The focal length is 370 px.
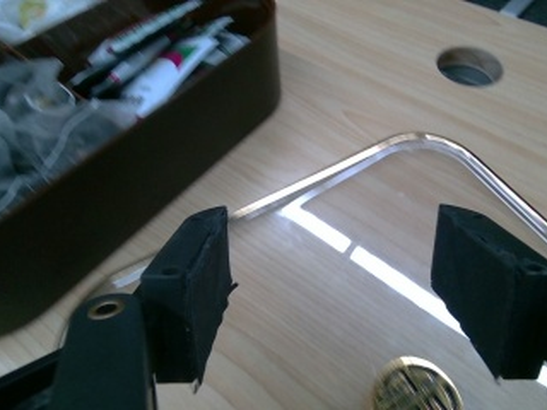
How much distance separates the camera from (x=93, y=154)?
167 mm

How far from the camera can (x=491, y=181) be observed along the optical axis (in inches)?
8.49

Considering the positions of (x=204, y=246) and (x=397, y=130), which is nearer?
(x=204, y=246)

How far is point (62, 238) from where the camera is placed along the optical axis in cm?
17.7

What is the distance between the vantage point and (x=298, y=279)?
193mm

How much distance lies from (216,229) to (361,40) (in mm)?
270

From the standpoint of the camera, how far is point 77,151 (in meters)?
0.185

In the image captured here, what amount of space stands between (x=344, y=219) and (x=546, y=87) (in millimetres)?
190

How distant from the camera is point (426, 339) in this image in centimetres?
17.1

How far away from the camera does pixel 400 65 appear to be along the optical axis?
28.1 cm

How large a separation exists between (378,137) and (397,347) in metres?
0.133

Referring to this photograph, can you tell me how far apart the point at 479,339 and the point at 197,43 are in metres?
0.217

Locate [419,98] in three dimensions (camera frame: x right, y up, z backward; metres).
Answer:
(0.105, 0.077, -0.260)

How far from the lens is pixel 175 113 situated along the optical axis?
0.190 metres

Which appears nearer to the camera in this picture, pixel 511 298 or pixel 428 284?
pixel 511 298

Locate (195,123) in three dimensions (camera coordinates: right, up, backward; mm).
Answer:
(-42, 44, -205)

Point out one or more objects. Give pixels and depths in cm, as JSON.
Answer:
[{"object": "gold knob", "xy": [417, 386], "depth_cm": 16.0}, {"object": "lid", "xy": [417, 212], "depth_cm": 20.9}, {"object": "tray wall", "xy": [111, 212], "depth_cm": 19.3}]
